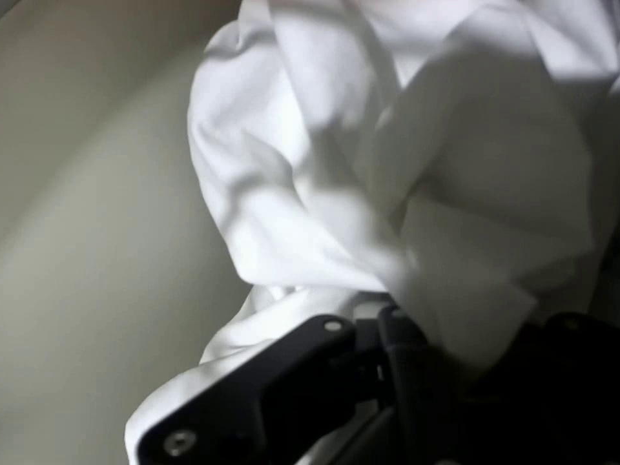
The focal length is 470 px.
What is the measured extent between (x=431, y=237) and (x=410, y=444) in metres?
0.065

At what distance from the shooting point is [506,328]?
11.4 centimetres

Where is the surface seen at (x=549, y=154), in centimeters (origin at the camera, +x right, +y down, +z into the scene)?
(6.9, -2.2, 13.2)

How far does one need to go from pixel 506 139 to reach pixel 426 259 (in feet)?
0.150

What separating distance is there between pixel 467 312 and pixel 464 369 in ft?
0.044

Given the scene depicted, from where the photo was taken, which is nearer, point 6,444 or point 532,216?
point 532,216

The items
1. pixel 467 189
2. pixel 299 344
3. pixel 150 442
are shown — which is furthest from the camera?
pixel 467 189

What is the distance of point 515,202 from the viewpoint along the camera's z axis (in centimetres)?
13.3

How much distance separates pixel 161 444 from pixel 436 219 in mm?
87

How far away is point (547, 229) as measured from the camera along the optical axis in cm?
13.0

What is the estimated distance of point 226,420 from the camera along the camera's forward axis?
0.090m

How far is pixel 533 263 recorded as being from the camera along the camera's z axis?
12.3 centimetres

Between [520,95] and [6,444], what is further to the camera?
[6,444]

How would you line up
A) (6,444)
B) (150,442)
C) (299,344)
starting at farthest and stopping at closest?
(6,444) → (299,344) → (150,442)

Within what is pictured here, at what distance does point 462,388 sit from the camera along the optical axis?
11.0cm

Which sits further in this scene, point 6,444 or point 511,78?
point 6,444

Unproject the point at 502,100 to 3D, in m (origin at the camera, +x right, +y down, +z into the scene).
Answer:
(0.057, -0.039, 0.138)

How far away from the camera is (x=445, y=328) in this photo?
115 mm

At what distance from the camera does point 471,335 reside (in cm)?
11.2

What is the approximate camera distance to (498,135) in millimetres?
137

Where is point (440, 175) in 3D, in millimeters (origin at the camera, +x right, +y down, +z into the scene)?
(38, -17, 138)

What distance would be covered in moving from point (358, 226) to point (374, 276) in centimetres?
1.5
